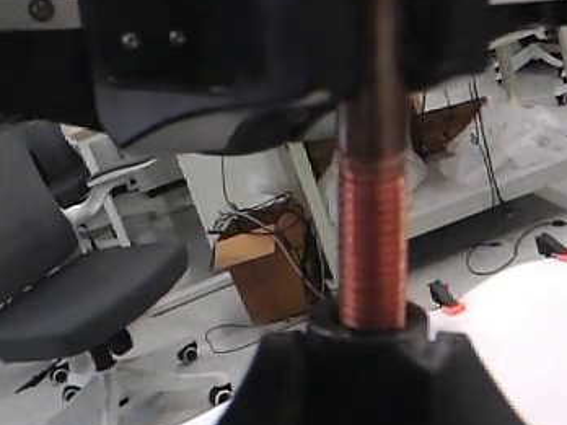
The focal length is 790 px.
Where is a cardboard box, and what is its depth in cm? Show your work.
Location: (266, 277)
Endpoints: (254, 223), (282, 318)
Size in pixels = √((282 − 254)² + (318 − 223)²) = 99 px
Actual size ≈ 34.1 cm
Depth = focal length × actual size ÷ size in pixels = 790 × 34.1 ÷ 99 = 272.1 cm
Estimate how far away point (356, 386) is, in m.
0.101
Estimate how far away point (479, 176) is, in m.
2.858
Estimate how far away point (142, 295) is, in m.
2.161
